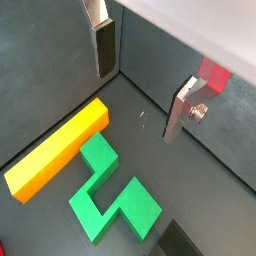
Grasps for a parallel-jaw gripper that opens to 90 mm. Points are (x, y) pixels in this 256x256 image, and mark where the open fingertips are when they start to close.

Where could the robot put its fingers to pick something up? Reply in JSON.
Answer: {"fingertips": [[77, 232], [101, 203]]}

